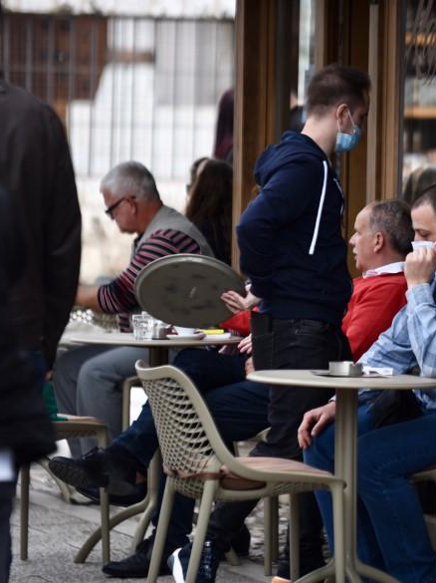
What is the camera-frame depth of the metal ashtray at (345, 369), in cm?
1023.4
